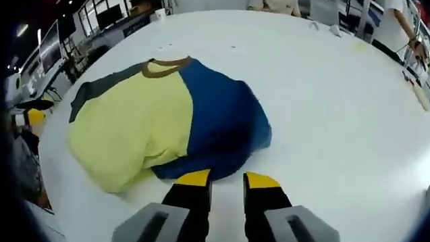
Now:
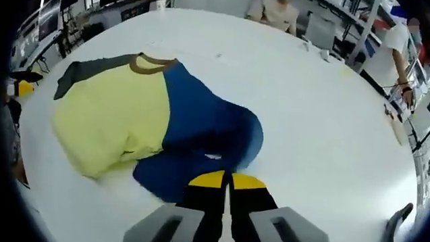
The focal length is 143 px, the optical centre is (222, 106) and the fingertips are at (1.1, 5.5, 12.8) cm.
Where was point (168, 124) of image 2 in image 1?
[194, 120]
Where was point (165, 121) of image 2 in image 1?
[191, 117]
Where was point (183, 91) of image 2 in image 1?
[203, 84]
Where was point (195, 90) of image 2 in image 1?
[215, 81]
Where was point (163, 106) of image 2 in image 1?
[184, 103]
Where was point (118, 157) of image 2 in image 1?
[141, 165]
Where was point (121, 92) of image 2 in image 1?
[137, 99]
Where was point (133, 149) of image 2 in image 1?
[155, 153]
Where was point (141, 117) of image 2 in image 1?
[163, 119]
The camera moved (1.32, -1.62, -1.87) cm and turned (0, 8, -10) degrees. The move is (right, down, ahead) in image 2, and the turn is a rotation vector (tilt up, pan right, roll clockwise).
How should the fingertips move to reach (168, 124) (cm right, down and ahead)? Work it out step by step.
Same point in image 1: (194, 120)
Lens distortion: small
Without the rotation = (194, 120) rotated by (0, -8, 10) degrees = (171, 113)
Disparity in y = 113 − 124 = -11 px
Pixels from centre = 113 − 106 = 7 px
Depth = (focal length × move down − pixels from centre × move ahead) / disparity = (143 × (-1.62) − 7 × (-1.87)) / (-11) = (-231.66 − (-13.09)) / (-11) = -218.57 / (-11) = 19.9 cm
Right of the camera ≈ -8.0 cm
Down from the camera ≈ 2.7 cm
Offset = (right, down, depth) − fingertips = (-8.0, 2.7, 19.9) − (1.1, 5.5, 12.8) = (-9.1, -2.8, 7.1) cm
Is that point where the fingertips would close? no
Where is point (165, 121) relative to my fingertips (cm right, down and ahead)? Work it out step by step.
Same point in image 1: (191, 117)
Lens distortion: small
Without the rotation = (191, 117) rotated by (0, -8, 10) degrees = (168, 110)
Disparity in y = 110 − 121 = -11 px
Pixels from centre = 110 − 106 = 4 px
Depth = (focal length × move down − pixels from centre × move ahead) / disparity = (143 × (-1.62) − 4 × (-1.87)) / (-11) = (-231.66 − (-7.48)) / (-11) = -224.18 / (-11) = 20.4 cm
Right of the camera ≈ -8.6 cm
Down from the camera ≈ 2.2 cm
Offset = (right, down, depth) − fingertips = (-8.6, 2.2, 20.4) − (1.1, 5.5, 12.8) = (-9.7, -3.3, 7.6) cm
Is that point where the fingertips would close? no
